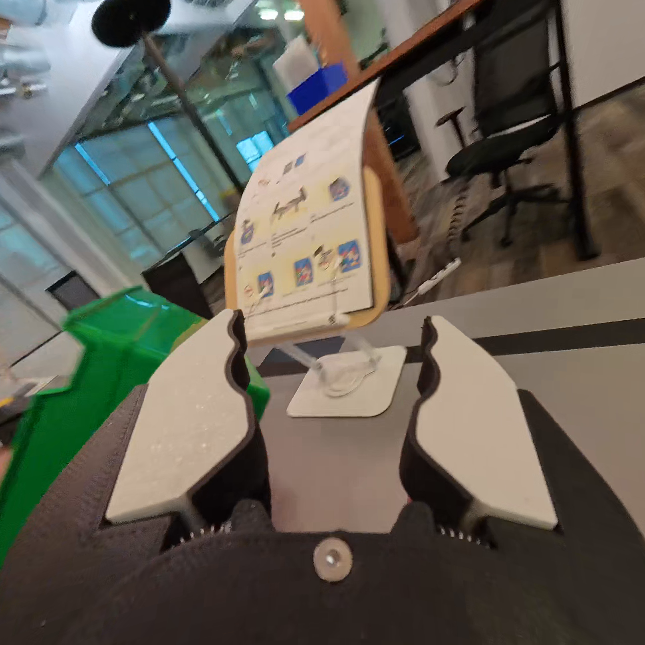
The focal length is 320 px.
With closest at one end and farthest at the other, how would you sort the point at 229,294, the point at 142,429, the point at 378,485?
the point at 142,429 < the point at 378,485 < the point at 229,294

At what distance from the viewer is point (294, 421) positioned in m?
0.599

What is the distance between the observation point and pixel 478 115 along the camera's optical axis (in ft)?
7.108

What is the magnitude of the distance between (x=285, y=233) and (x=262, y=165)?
23.7cm

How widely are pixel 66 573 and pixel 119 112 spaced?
6.278 metres

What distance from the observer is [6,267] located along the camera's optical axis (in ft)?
14.245

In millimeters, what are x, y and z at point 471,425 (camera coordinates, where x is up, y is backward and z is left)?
(-25, -75, -36)

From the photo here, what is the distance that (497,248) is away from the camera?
2.072m

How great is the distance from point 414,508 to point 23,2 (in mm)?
4021

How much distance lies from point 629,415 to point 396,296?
1.895 m

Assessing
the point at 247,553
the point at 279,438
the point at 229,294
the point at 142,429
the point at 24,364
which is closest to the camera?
the point at 247,553

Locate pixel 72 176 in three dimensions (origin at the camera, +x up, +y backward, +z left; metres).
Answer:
(2.129, -5.026, 3.692)

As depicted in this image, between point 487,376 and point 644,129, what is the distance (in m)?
3.560

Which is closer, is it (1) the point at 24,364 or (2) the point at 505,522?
(2) the point at 505,522

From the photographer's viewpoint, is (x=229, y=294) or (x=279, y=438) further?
(x=229, y=294)

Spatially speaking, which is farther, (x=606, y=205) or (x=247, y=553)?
(x=606, y=205)

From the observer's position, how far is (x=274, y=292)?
0.552 m

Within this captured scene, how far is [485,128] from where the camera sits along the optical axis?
218.9 centimetres

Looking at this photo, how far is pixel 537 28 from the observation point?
1.764 metres

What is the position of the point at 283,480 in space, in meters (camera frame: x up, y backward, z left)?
(-0.251, -0.496, 0.060)

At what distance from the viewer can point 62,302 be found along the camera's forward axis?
1.845 metres

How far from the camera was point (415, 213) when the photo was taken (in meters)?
3.443

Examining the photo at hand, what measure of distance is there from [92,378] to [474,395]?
0.550 ft
